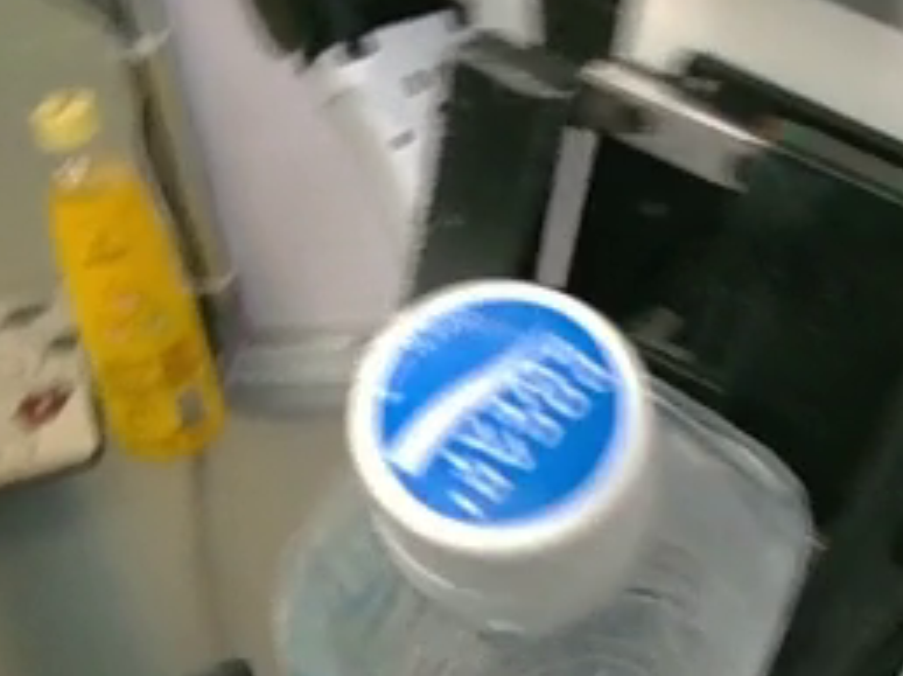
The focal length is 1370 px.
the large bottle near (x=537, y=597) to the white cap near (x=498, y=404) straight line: 2.2 centimeters
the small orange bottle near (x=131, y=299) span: 22.5 centimeters
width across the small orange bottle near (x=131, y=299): 6.6 centimeters
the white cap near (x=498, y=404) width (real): 2.9 centimeters
